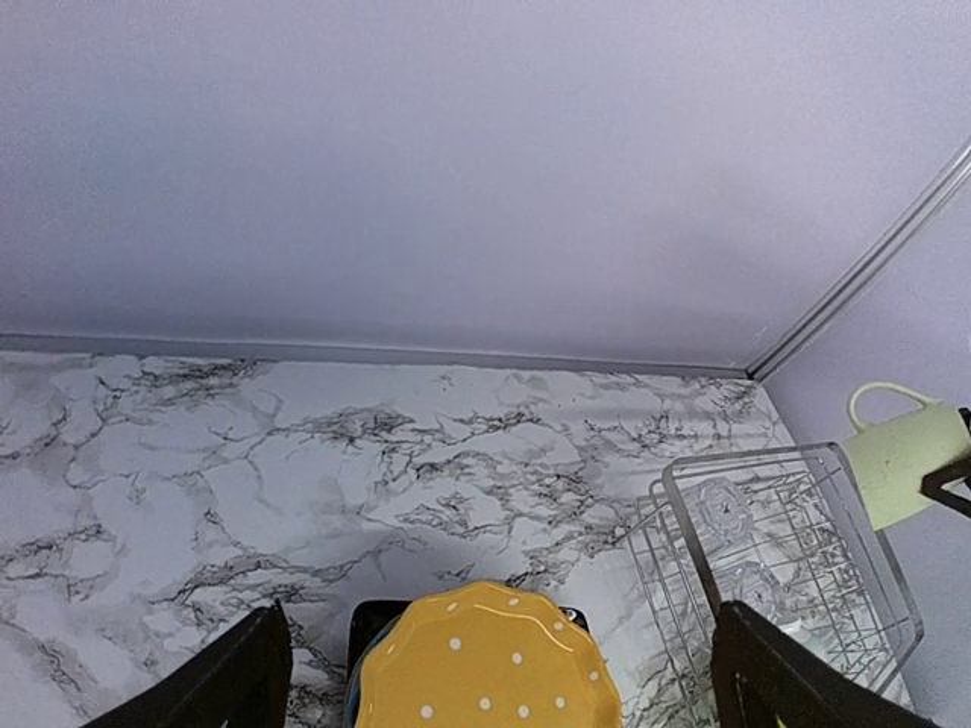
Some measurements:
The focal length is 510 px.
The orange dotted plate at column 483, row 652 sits 24.5 centimetres from the gripper's fingertips.
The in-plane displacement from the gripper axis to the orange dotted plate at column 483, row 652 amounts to 0.9 centimetres left and 20.2 centimetres down.
